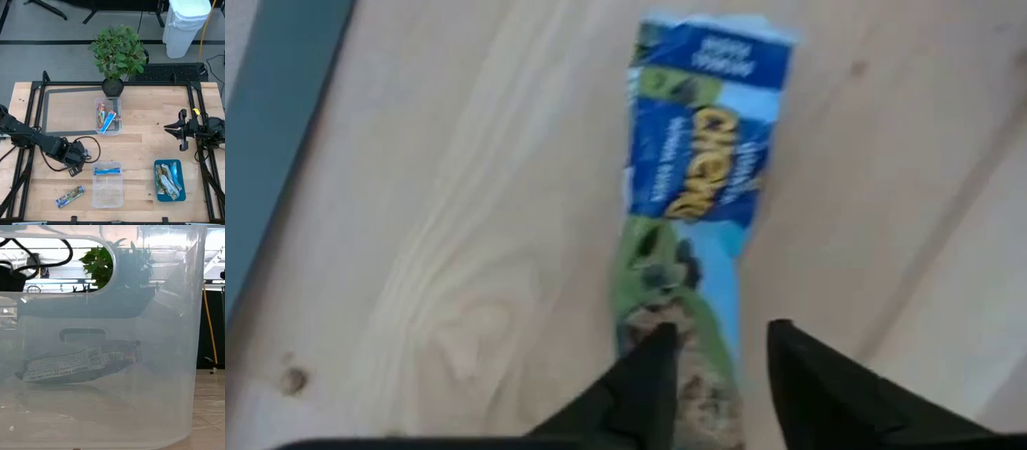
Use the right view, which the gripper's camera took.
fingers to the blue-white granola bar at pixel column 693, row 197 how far 3.4 centimetres.
